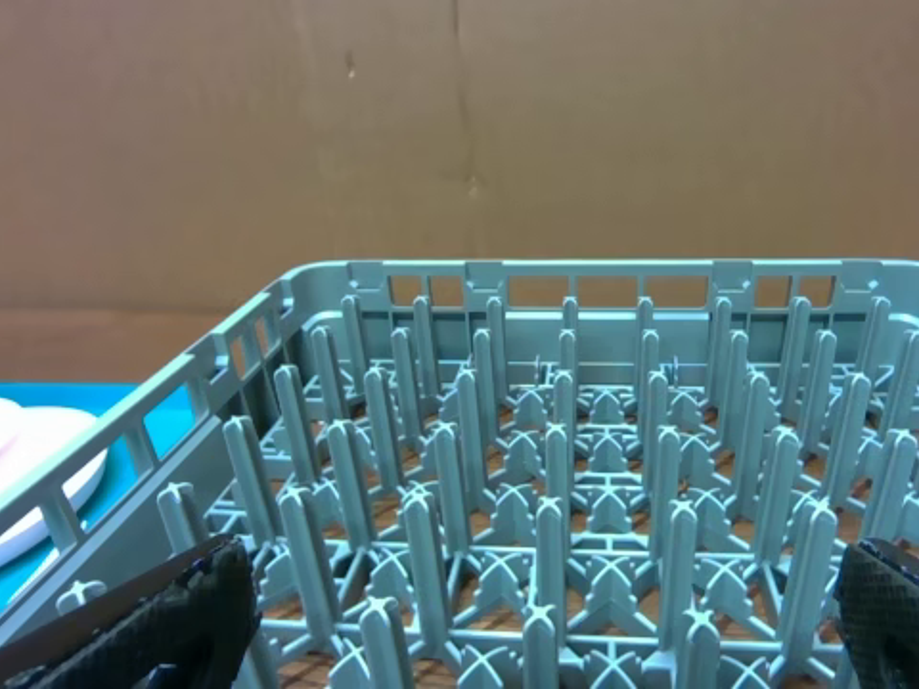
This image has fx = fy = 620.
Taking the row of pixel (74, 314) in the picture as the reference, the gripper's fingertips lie below it.
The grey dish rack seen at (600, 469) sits 299mm from the gripper's fingertips.
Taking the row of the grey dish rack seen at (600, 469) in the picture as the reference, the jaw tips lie below it.
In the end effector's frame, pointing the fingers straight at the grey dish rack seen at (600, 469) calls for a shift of 32mm right and 163mm down.
